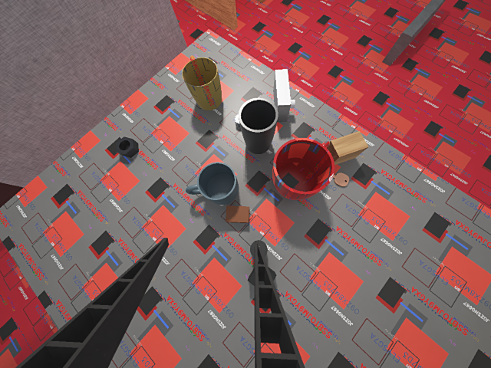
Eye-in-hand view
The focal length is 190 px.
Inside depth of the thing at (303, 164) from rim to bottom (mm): 83
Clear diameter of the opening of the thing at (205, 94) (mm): 70
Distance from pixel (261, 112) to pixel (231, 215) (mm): 204
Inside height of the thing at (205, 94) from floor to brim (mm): 78
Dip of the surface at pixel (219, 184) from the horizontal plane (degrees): 0
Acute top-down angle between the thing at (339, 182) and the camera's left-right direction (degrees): 28
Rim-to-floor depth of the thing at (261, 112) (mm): 95
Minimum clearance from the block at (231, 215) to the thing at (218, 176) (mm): 6
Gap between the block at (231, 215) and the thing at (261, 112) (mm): 115
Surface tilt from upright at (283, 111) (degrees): 0
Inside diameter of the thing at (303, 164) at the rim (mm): 88
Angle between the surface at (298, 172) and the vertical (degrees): 90
